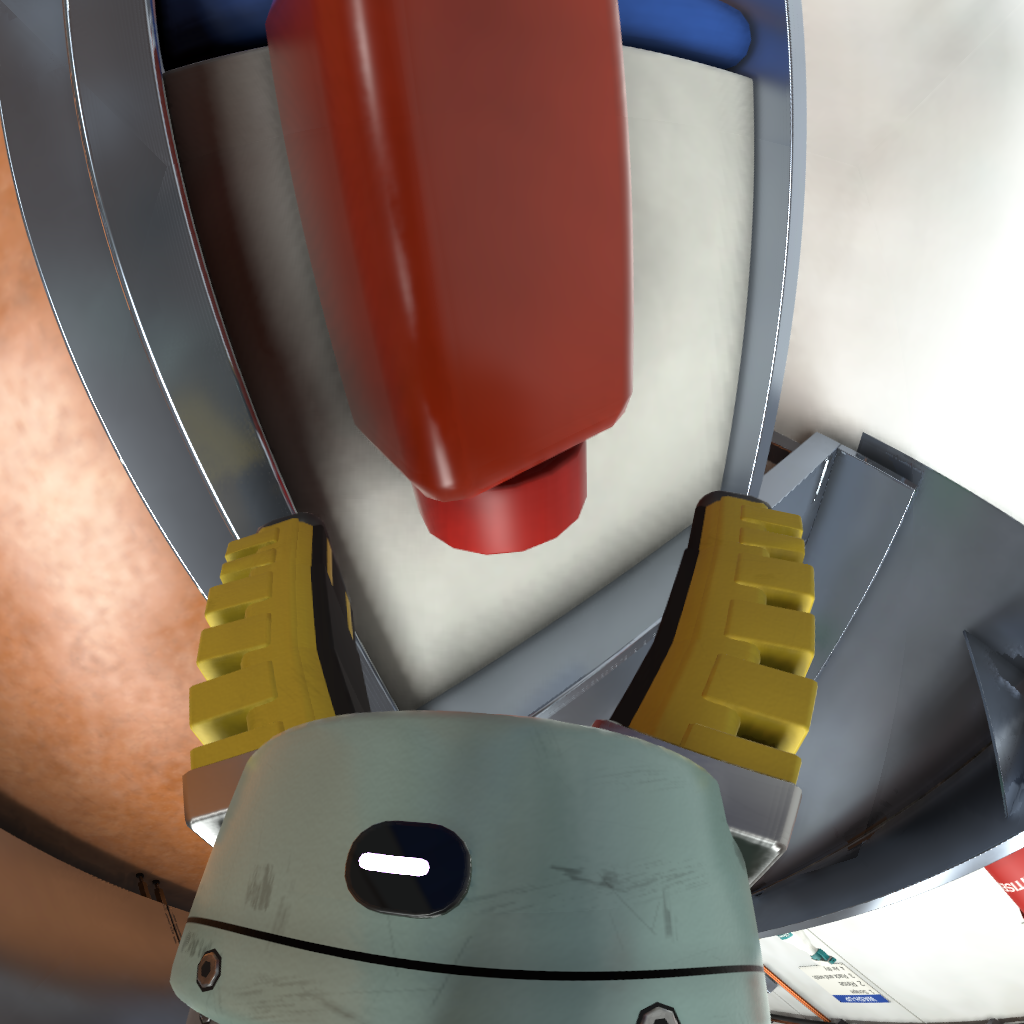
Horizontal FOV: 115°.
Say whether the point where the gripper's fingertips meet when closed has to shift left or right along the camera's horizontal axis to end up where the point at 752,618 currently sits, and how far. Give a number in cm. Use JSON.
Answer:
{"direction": "right", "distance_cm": 3.9}

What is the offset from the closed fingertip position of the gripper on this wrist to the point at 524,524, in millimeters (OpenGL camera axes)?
(4, 11, -25)

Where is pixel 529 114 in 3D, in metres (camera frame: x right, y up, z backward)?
(0.003, 0.077, -0.078)

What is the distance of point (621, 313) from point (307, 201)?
81 millimetres

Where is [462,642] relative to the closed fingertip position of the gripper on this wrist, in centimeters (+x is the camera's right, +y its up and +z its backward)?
(-2.4, -5.1, -13.0)

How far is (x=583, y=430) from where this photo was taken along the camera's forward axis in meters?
0.134

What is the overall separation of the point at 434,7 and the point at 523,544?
0.133 meters

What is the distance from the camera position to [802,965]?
1242 millimetres

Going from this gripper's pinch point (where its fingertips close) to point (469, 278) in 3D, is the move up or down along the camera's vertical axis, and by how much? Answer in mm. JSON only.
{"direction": "up", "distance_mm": 59}

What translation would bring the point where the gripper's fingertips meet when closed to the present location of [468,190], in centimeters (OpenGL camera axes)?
(-0.7, 7.3, 3.7)

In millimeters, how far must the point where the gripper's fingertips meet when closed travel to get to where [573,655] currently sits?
167

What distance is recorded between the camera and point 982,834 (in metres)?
0.329

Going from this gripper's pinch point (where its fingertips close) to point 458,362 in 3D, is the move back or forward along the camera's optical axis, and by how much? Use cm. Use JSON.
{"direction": "back", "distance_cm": 1.8}

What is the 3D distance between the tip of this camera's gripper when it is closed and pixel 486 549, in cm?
3.1

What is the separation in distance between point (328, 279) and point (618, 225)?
0.226ft

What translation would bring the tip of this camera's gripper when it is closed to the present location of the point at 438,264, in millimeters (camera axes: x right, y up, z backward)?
(-13, 60, 32)

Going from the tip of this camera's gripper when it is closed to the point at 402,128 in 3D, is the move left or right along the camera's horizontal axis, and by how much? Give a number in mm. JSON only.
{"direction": "left", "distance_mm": 18}

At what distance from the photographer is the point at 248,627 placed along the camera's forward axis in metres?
0.081

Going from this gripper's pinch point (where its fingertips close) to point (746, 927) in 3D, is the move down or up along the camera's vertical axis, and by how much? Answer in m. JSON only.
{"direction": "down", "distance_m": 0.026}

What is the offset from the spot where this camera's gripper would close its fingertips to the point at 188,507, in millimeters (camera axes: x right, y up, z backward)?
(-143, 16, -79)
